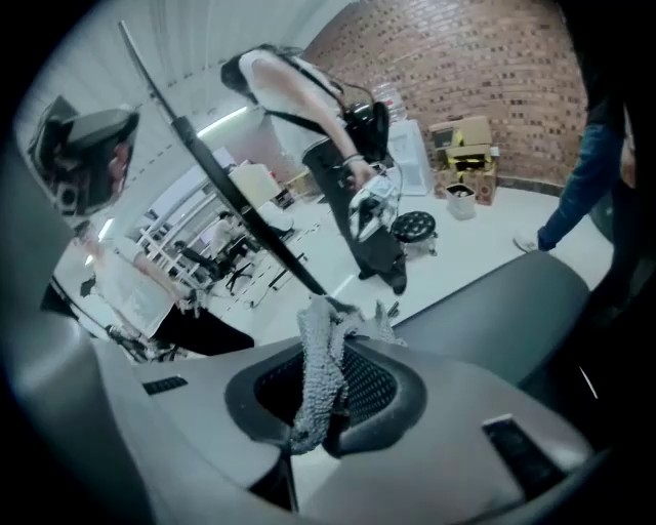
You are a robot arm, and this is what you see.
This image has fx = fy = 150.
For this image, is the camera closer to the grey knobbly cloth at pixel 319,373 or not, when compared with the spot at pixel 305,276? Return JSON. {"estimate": true}
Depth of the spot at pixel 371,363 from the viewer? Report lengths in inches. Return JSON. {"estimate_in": 2.6}
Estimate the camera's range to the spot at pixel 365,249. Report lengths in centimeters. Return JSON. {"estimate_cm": 84.8}
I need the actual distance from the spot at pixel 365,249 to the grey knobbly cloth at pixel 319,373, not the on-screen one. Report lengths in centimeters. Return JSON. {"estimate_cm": 81.0}
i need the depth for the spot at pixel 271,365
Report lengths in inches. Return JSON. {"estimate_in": 2.4}
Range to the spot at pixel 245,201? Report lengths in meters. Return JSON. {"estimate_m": 0.293}
